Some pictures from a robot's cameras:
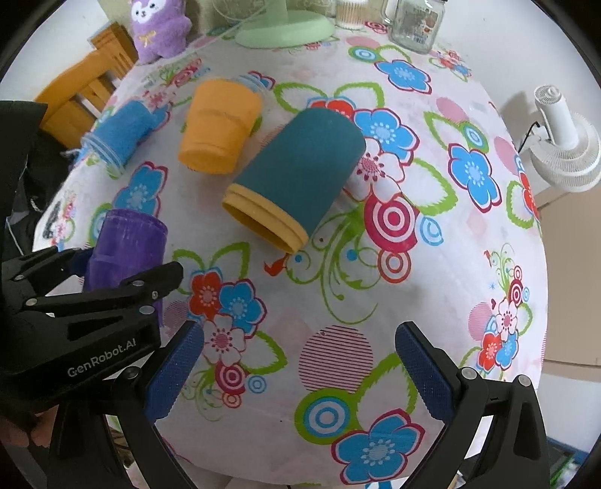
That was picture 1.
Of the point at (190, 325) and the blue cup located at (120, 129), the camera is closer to the point at (190, 325).
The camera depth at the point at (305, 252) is 7.2 inches.
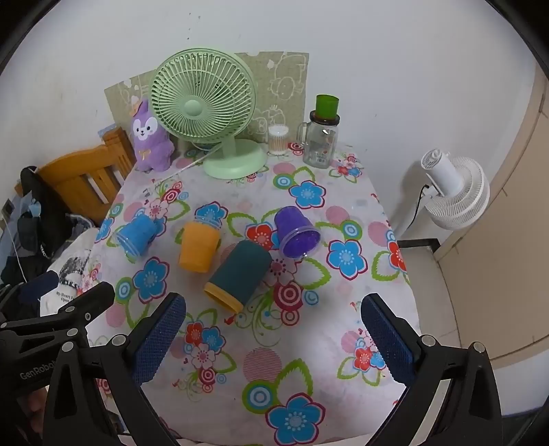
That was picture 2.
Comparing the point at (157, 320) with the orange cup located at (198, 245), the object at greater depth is the orange cup located at (198, 245).
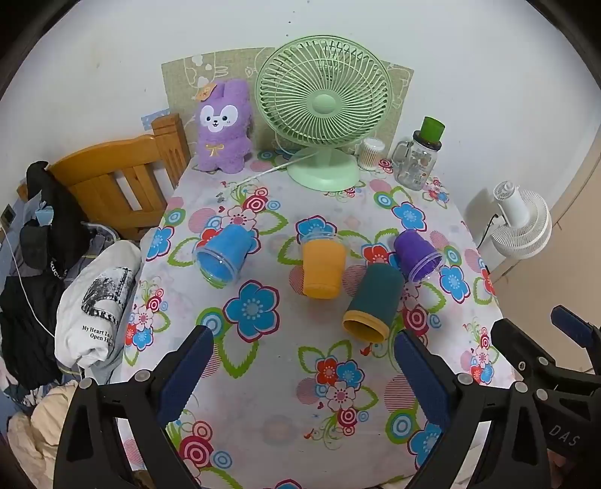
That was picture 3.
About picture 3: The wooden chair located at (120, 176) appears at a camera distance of 21.4 inches.
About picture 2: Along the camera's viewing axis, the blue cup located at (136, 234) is 13.7 inches out.
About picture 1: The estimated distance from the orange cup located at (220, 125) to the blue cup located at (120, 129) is 5.8 inches.
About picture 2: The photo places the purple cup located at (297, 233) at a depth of 12.9 inches.
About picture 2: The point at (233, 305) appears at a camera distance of 11.2 inches.
